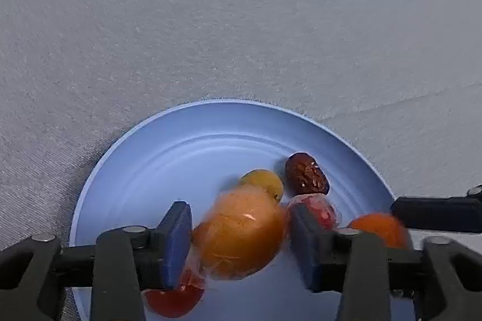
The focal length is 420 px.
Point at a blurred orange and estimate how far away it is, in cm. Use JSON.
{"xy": [242, 235], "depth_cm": 13.9}
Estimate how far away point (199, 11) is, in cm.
34.2
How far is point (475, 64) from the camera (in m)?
0.443
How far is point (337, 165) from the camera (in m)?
0.269
